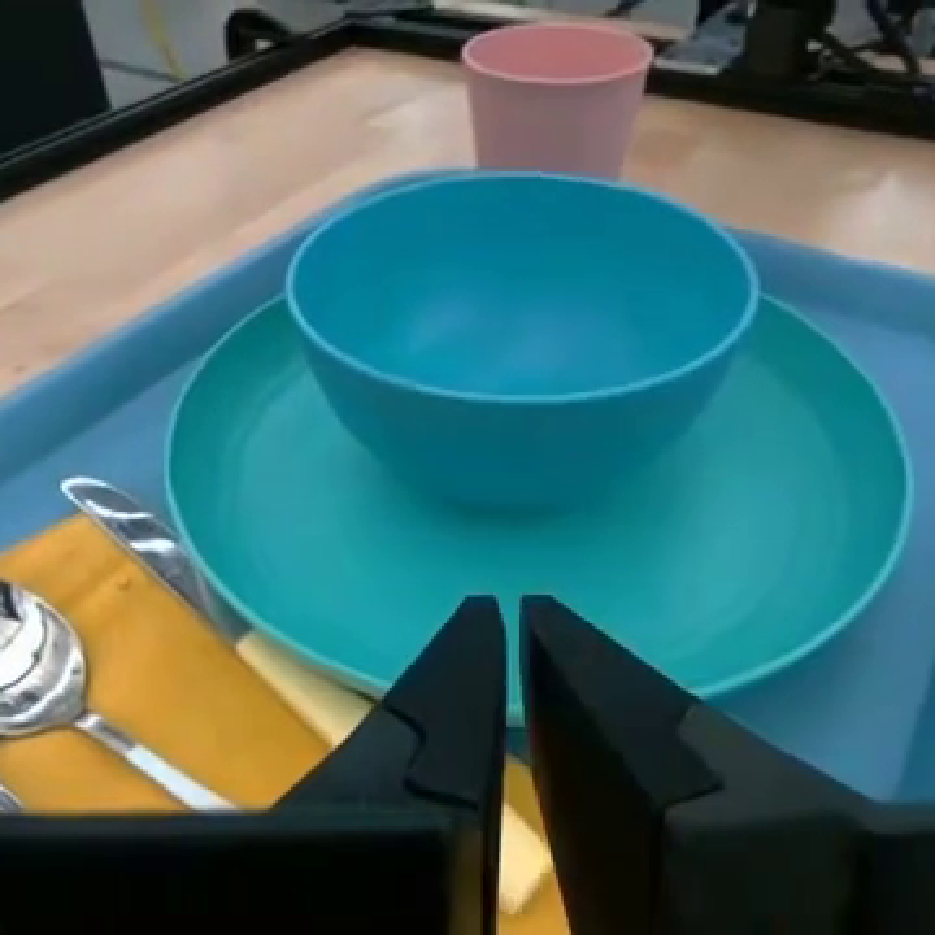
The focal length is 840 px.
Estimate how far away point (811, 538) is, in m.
0.275
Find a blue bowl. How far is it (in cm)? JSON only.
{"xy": [520, 312], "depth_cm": 33.6}
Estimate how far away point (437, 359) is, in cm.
33.7
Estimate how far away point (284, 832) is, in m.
0.036
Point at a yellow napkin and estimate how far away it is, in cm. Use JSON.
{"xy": [144, 689], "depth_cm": 25.2}
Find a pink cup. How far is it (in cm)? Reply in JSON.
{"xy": [557, 92], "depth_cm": 35.1}
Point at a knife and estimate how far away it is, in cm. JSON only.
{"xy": [144, 533], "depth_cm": 30.0}
